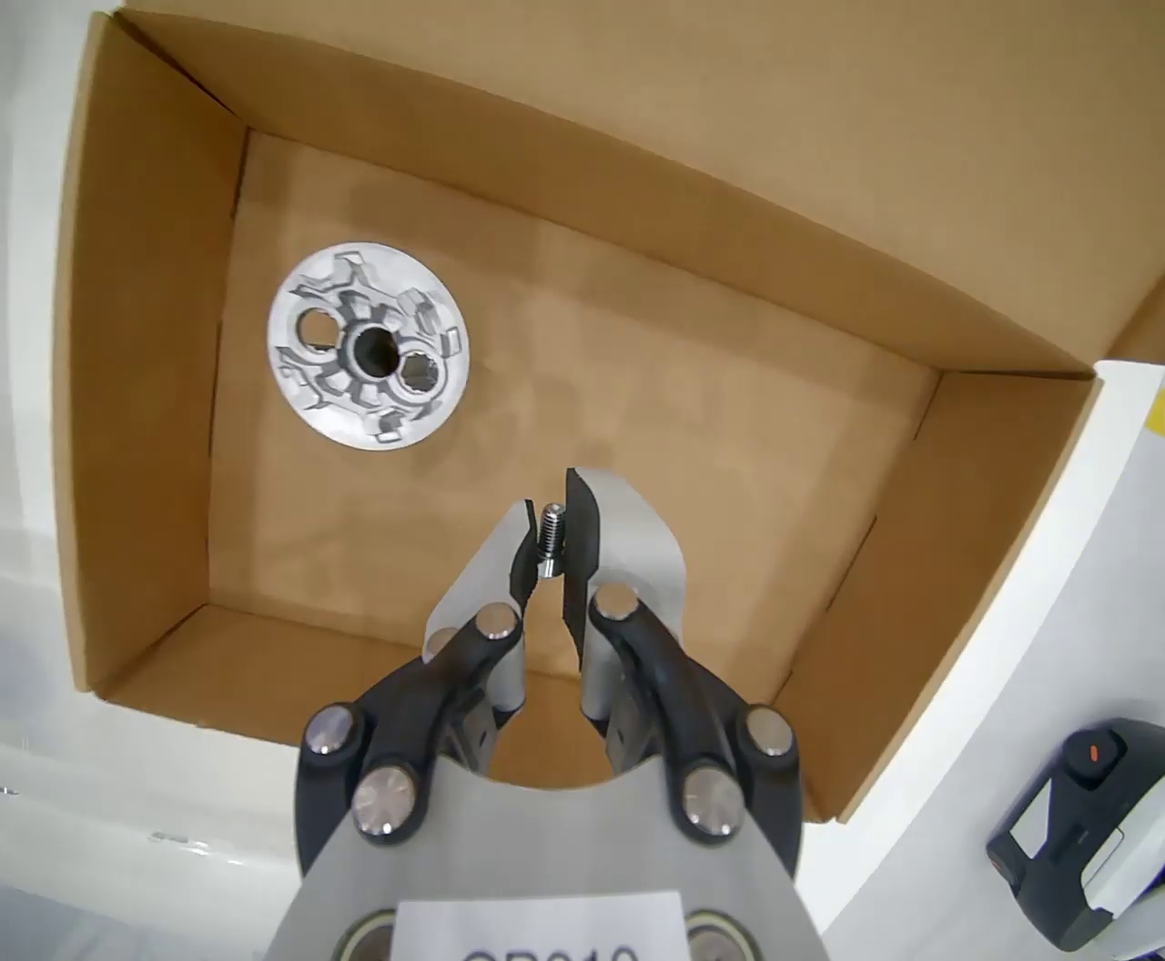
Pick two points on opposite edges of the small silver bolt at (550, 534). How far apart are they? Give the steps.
Physical size ~ 2.1 cm
Edges: (548, 577), (552, 503)
Size in pixels = sqrt((552 - 548)**2 + (577 - 503)**2) = 74 px
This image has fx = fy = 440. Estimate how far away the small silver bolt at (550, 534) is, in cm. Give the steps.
Depth = focal length * physical size / size in pixels = 440 * 2.1 / 74 = 12.5 cm
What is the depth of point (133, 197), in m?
0.11
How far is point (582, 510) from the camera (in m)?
0.11
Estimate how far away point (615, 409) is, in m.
0.19
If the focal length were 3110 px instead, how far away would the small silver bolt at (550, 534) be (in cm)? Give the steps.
Depth = focal length * physical size / size in pixels = 3110 * 2.1 / 74 = 88.3 cm
